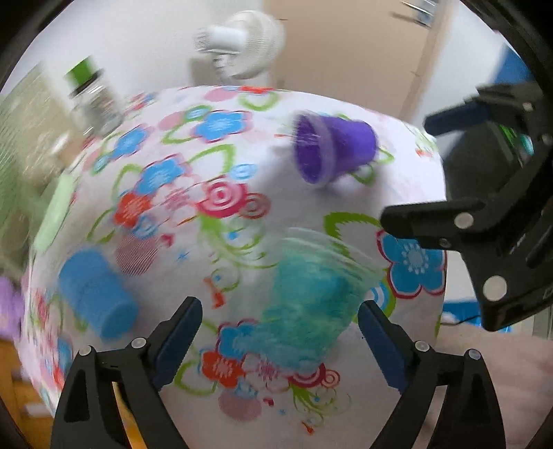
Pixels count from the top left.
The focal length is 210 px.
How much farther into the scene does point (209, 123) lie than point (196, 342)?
103 mm.
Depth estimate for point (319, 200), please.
208 mm.
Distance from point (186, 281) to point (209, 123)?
225 mm.
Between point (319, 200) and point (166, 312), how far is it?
185 mm.
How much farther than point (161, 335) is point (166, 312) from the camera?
97 mm.
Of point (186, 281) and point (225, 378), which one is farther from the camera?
Point (186, 281).
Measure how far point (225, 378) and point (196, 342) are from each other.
41 mm.
